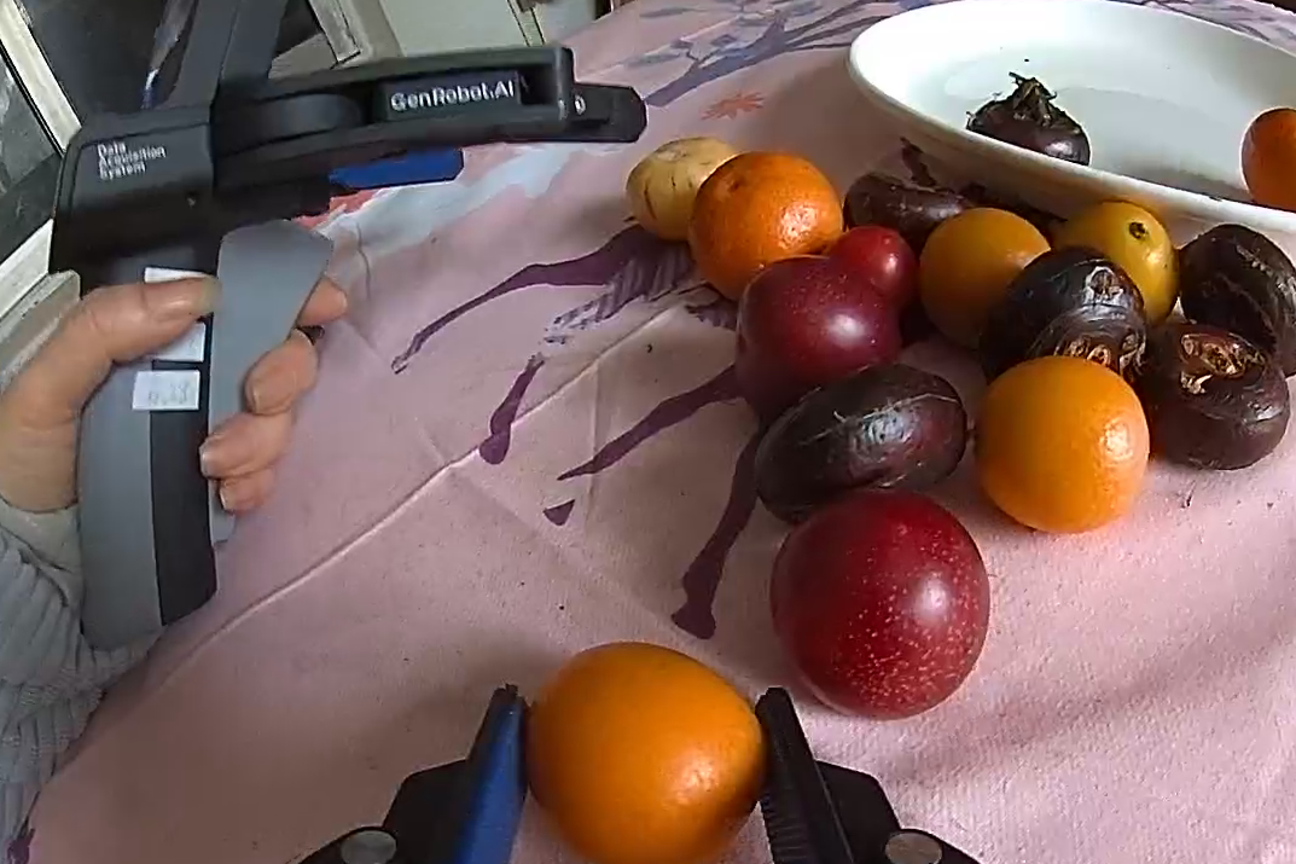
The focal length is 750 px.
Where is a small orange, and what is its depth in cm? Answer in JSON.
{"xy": [641, 748], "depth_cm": 10.2}
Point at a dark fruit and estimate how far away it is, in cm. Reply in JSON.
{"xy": [877, 585], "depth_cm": 11.0}
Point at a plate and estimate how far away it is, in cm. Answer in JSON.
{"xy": [1166, 94], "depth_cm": 24.1}
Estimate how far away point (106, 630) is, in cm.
16.1
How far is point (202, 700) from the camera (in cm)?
17.0
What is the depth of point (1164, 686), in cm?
11.0
